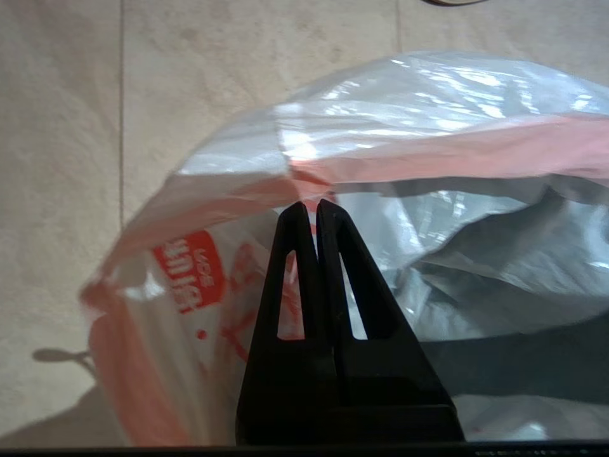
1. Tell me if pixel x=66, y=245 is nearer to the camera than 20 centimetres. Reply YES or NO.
NO
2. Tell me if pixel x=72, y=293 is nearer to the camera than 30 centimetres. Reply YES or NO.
NO
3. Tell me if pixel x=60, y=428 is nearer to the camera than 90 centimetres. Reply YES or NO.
YES
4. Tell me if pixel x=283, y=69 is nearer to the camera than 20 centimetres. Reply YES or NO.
NO
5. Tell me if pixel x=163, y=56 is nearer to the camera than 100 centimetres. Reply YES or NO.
YES
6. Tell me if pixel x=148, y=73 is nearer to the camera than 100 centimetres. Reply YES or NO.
YES
